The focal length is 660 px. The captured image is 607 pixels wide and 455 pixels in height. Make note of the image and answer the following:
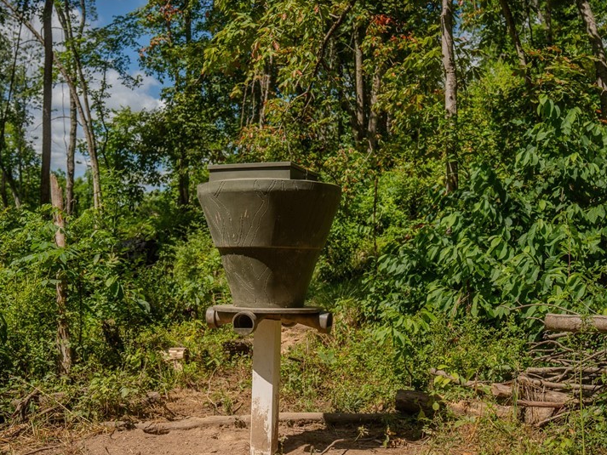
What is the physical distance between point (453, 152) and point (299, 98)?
1.76 meters

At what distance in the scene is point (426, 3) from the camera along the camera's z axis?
43.7 ft

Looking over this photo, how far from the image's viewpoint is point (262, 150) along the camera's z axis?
7159 millimetres

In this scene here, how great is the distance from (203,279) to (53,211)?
6.71 ft

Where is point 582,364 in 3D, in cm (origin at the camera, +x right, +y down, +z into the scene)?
(188, 92, 446)

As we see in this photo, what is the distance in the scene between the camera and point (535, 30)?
15814 millimetres

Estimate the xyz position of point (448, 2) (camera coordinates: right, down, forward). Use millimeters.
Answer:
(1650, -2562, 7664)

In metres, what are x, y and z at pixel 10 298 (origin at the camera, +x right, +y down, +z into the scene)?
(-2.98, 0.72, 6.67)

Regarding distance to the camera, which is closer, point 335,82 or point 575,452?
point 575,452

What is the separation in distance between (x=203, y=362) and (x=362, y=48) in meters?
4.51

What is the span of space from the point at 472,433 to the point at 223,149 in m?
9.48

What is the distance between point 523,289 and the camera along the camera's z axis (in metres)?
5.19

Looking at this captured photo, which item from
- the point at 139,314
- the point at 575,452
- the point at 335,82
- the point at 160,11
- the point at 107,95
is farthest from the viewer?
the point at 107,95

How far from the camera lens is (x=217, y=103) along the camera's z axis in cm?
1671

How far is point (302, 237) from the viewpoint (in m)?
4.25

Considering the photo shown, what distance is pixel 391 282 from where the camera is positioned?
6.59m

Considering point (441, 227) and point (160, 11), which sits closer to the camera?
point (441, 227)

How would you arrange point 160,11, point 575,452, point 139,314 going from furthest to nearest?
point 160,11
point 139,314
point 575,452

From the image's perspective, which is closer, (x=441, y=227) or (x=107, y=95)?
(x=441, y=227)

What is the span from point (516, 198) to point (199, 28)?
45.4 feet

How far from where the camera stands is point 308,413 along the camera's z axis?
5.33 meters

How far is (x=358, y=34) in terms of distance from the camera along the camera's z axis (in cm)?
1449

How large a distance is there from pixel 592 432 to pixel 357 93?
11.7 m
